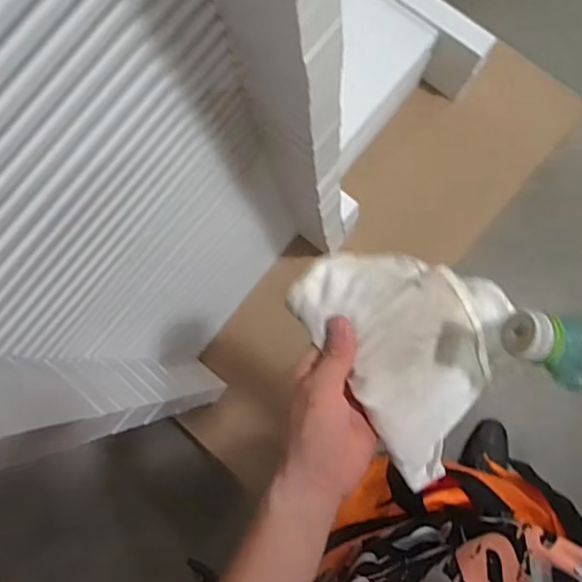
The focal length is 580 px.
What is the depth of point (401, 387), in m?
0.41
